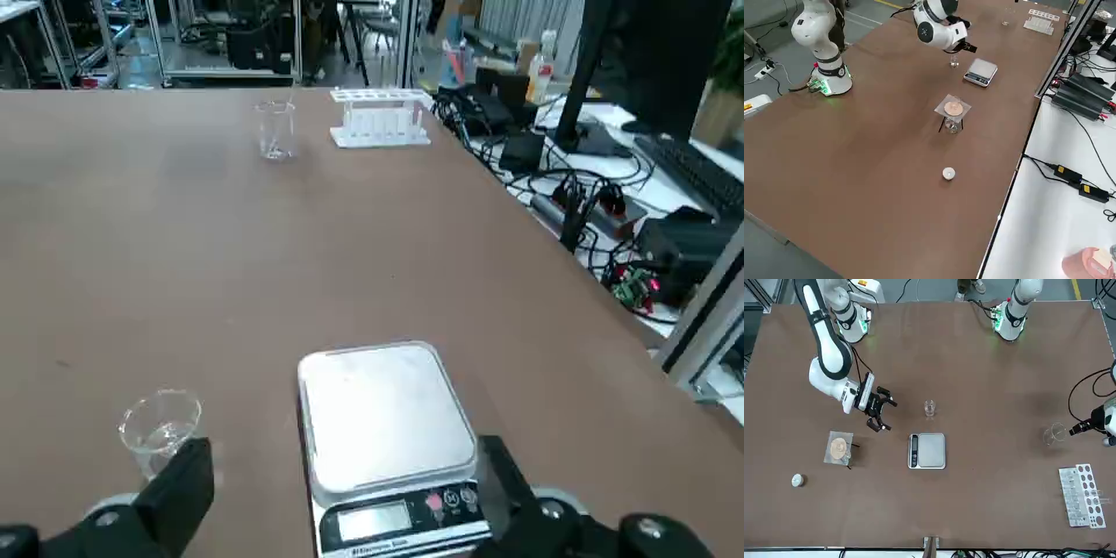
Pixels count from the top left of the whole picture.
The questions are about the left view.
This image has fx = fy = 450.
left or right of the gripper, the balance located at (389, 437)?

right

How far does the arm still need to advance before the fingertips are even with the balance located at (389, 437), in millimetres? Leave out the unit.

216

